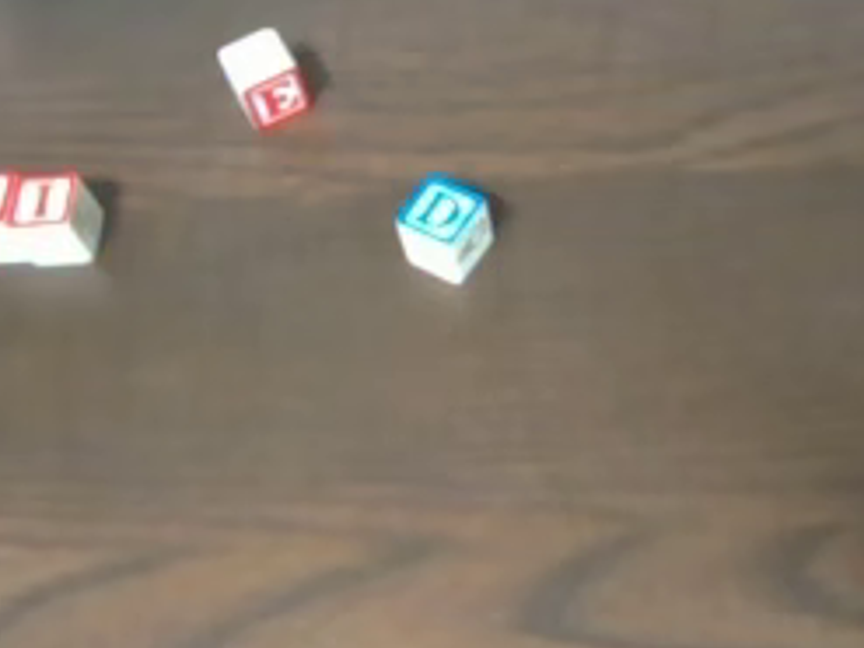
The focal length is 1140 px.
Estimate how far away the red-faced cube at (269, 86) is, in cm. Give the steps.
Real size ≈ 4.1 cm
Endpoints: (245, 37), (285, 118)
Size in the image = √((285 − 245)² + (118 − 37)²) = 90 px
Distance from the camera = focal length × real size / size in the image = 1140 × 4.1 / 90 = 51.9 cm
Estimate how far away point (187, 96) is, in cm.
57.5
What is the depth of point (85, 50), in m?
0.593
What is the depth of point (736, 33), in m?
0.562
